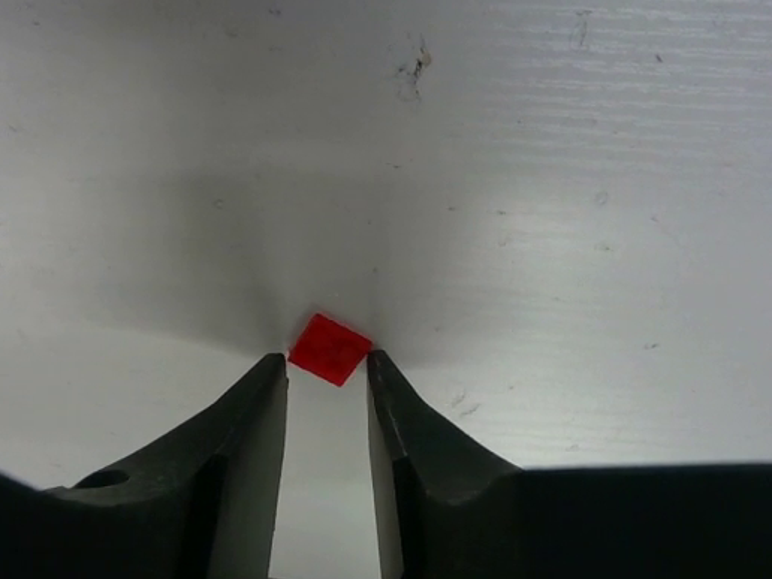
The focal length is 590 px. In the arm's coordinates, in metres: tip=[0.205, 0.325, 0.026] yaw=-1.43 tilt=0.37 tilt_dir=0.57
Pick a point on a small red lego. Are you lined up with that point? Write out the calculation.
Small red lego: at (328, 347)
Going straight down, the gripper lands at: (327, 360)
Offset right in the image ≈ 0.000 m
Offset up in the image ≈ 0.003 m
Image right, in the arm's axes = (cos(yaw), sin(yaw)) = (cos(-1.43), sin(-1.43)) = (0.140, -0.990)
Image up, in the arm's axes = (-sin(yaw), cos(yaw)) = (0.990, 0.140)
Move = offset right · image right + offset up · image up = 0.000 · (0.140, -0.990) + 0.003 · (0.990, 0.140) = (0.003, 0.000) m
Goal = tip + move = (0.205, 0.325) + (0.003, 0.000) = (0.208, 0.325) m
Length of the move = √(0.003² + 0.000²) = 0.003 m
Lined up (within 0.02 m)? 0.003 < 0.02, so yes
